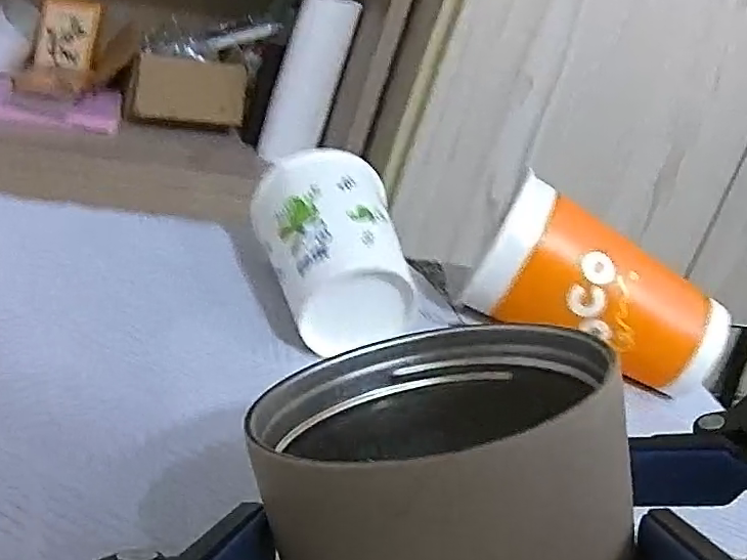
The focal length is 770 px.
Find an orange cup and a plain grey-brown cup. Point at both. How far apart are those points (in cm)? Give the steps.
Orange cup: pixel (556, 264), depth ≈ 37.8 cm
Plain grey-brown cup: pixel (442, 482), depth ≈ 11.3 cm
Offset across the image ≈ 8.0 cm
Depth offset = 37.8 - 11.3 = 26.5 cm
Distance = √(offset across the image² + depth offset²) = √(8.0² + 26.5²) = 27.7 cm
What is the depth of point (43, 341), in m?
0.272
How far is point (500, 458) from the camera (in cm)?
11.4
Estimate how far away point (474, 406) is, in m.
0.179
